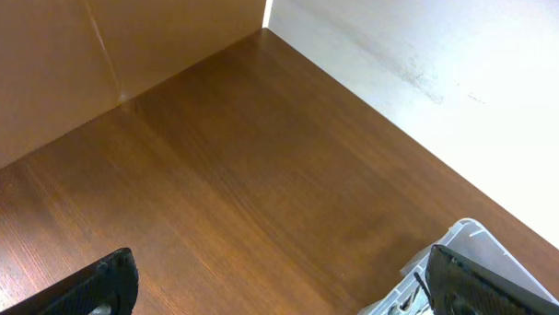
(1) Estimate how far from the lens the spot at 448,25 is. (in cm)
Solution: Approx. 51.7cm
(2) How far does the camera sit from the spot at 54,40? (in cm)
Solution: Approx. 44.4cm
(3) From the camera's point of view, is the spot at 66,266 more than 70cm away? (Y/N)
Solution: N
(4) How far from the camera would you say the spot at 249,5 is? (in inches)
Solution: Approx. 28.2in
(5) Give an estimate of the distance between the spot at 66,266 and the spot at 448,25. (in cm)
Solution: Approx. 74.2cm
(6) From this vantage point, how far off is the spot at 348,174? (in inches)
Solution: Approx. 24.5in
